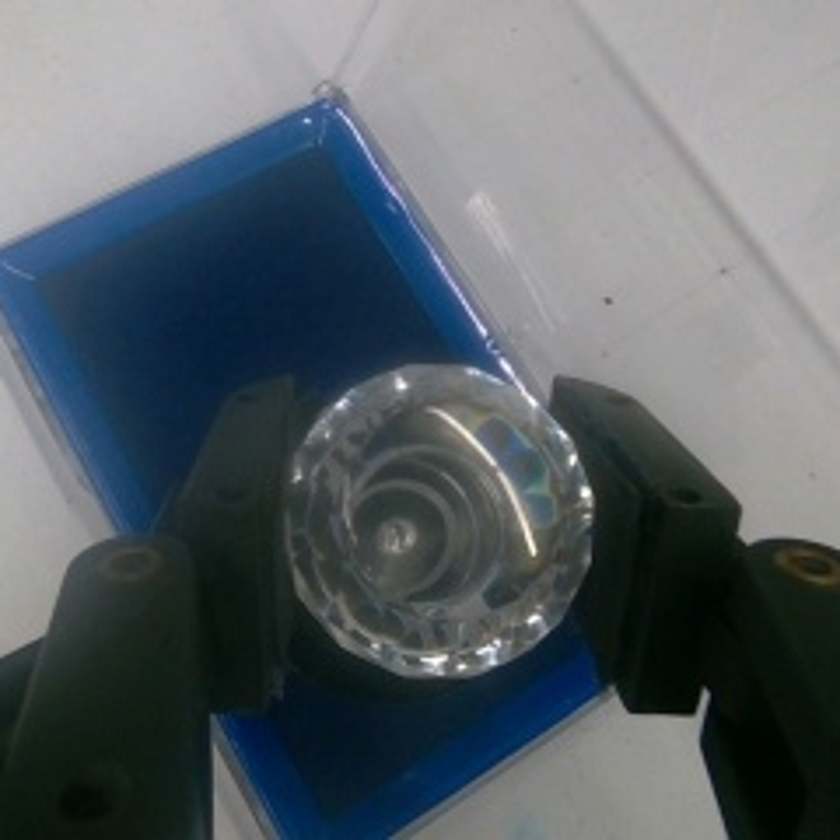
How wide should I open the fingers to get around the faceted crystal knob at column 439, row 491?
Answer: 3.4 centimeters.
